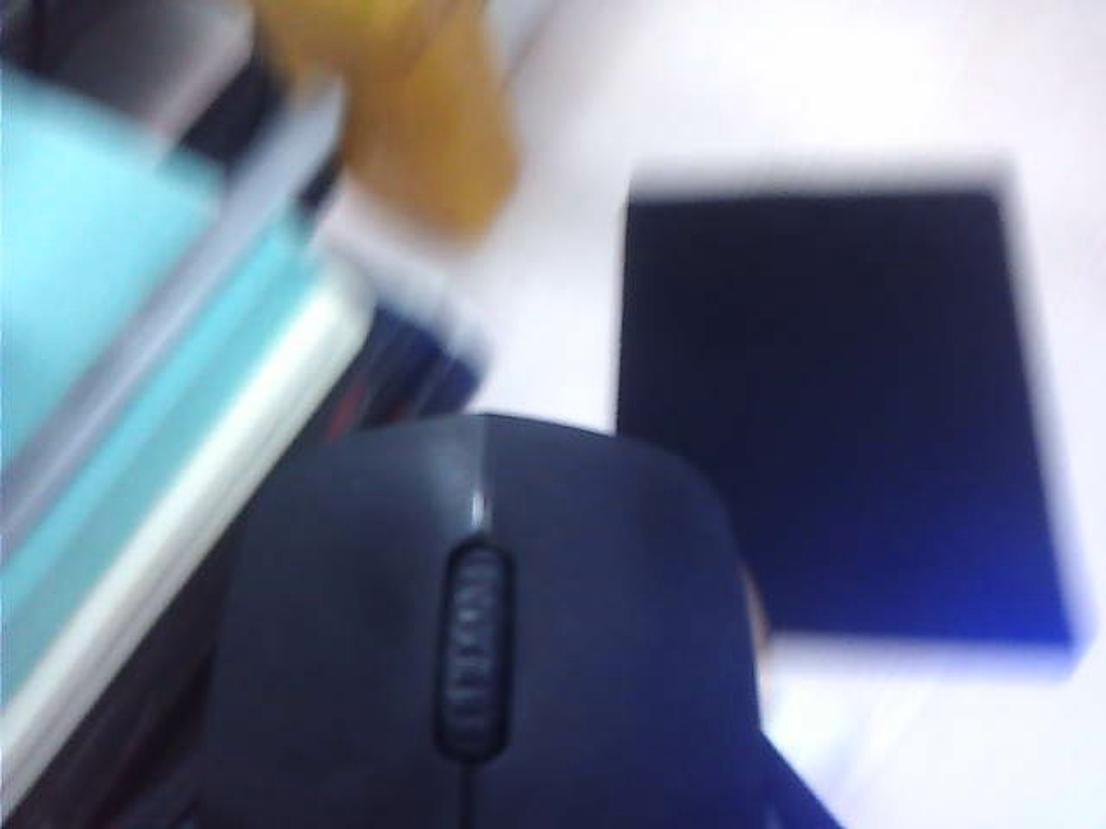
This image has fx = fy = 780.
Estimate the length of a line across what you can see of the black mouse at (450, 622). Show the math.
Real size ≈ 5.5 cm
Edges: (225, 622), (745, 622)
Size in pixels = 745 - 225 = 520 px
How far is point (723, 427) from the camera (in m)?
0.345
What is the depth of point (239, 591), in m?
0.083
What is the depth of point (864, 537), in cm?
31.9
